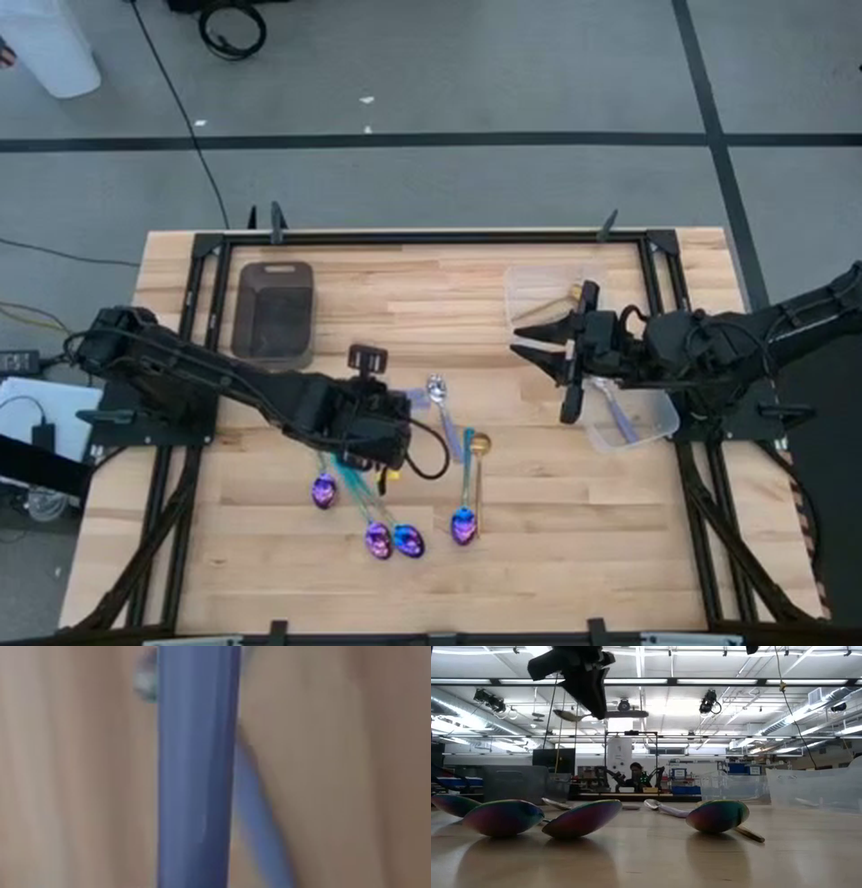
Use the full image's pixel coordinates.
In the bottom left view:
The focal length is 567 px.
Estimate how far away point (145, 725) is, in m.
0.283
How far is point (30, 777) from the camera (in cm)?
32.7
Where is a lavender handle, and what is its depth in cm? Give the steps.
Pixel: (198, 701)
Edges: (158, 744), (232, 747)
Apparent size = sqrt((232 - 158)**2 + (747 - 744)**2) = 74 px
Real size ~ 1.2 cm
Distance from the camera = focal length * real size / apparent size = 567 * 1.2 / 74 = 9.2 cm
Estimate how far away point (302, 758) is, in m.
0.242
